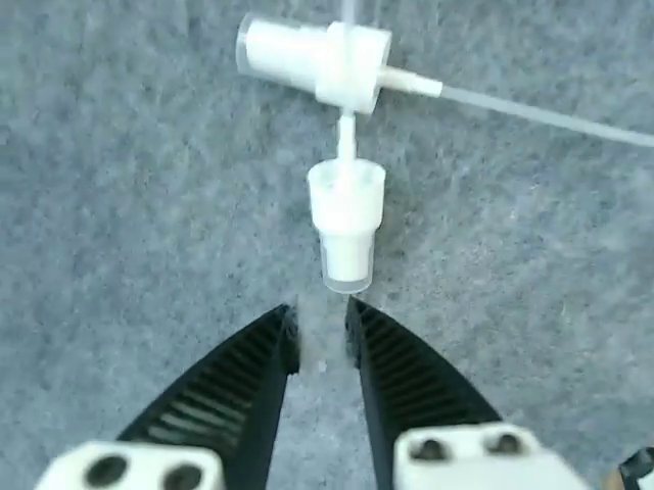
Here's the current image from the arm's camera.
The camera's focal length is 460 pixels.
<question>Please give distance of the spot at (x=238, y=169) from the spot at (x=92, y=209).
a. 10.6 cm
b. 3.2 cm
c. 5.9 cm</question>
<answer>c</answer>
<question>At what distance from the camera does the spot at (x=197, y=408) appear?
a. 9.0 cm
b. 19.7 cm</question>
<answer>a</answer>
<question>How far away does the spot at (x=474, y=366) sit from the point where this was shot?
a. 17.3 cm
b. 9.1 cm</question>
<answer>a</answer>
